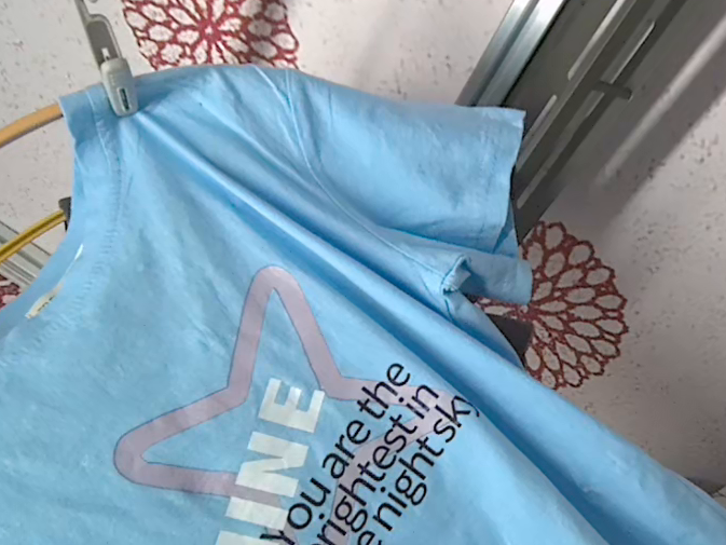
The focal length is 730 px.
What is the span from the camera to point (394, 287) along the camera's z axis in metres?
0.443

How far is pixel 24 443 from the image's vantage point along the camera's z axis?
0.411m

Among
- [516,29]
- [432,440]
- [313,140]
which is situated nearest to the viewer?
[432,440]

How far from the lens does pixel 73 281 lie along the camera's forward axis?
45.0 cm

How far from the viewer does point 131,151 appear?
0.470 m

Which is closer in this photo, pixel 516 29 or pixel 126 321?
pixel 126 321

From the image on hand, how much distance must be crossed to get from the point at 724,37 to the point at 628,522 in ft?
1.070

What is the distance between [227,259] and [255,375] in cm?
6.5

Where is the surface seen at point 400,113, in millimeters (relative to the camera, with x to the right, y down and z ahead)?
(29, -92, 473)

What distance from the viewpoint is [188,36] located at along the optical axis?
703mm

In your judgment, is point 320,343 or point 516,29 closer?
point 320,343

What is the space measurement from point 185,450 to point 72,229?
141 millimetres

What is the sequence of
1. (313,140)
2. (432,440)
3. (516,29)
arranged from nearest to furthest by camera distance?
(432,440) < (313,140) < (516,29)

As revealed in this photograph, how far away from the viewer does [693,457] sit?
0.706 meters

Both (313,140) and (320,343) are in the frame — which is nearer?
(320,343)

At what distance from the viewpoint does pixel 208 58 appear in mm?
713

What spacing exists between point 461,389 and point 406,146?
14.6 centimetres

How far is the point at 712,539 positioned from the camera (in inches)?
16.22

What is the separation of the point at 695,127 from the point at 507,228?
186mm

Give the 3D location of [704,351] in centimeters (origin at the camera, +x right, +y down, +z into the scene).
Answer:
(32.5, 6.8, 63.2)

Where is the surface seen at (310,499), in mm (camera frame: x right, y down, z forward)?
(-26, 120, 420)

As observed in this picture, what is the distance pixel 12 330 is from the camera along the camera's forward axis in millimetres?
440

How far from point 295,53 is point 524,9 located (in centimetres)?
22.1
